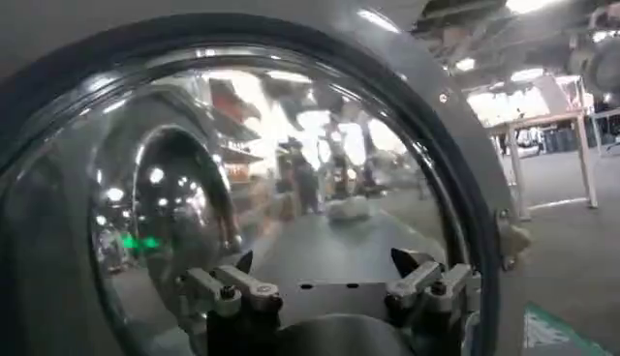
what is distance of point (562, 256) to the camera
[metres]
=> Approximately 1.599m
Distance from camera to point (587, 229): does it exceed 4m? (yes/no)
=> No
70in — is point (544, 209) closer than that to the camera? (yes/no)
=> No
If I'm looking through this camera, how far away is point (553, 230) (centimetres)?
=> Approximately 202.9cm
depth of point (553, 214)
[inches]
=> Approximately 95.2in
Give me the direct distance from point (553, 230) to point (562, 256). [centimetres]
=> Approximately 52.0cm
